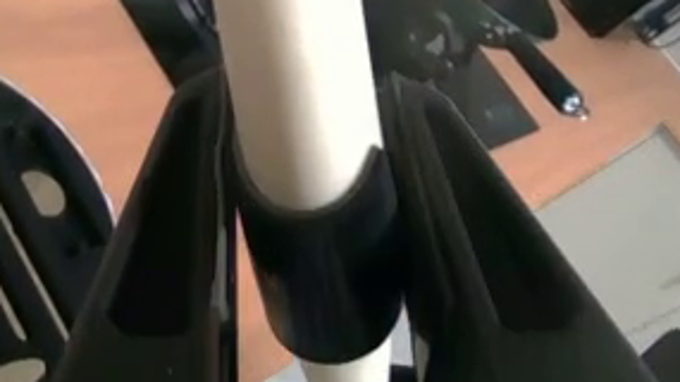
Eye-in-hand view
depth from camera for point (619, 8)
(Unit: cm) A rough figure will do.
Close to 172 centimeters.
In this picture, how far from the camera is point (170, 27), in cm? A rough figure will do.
About 71 centimeters from the camera.
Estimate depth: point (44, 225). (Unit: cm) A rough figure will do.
The depth is 25 centimeters.
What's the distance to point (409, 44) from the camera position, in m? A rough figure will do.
Close to 0.99 meters.
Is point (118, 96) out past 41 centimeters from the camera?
yes
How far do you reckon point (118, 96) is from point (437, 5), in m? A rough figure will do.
About 0.49 meters apart.
